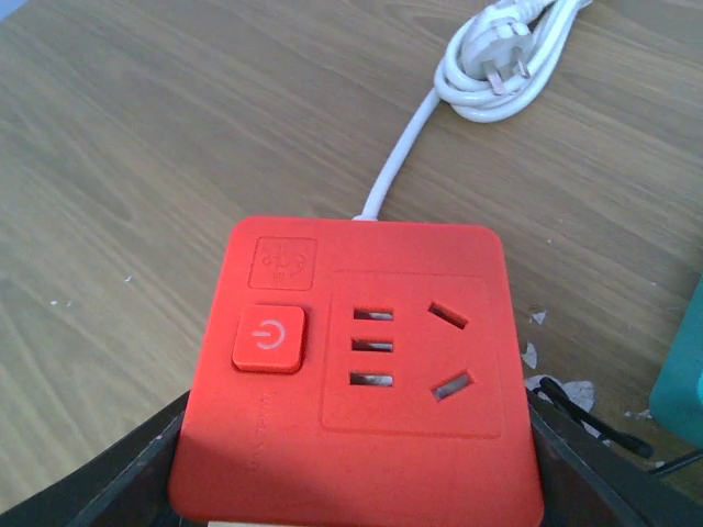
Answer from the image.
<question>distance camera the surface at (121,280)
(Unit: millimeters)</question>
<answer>Roughly 220mm from the viewpoint.</answer>
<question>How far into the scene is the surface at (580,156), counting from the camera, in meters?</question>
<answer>The surface at (580,156) sits about 0.212m away.</answer>
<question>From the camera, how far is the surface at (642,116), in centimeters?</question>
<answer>I'd estimate 21.6cm.</answer>
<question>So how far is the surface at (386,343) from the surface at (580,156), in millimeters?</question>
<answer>Just about 183mm.</answer>
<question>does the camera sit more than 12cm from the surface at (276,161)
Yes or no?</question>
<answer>Yes</answer>
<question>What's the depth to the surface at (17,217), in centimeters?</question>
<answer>Its depth is about 24.9cm.</answer>
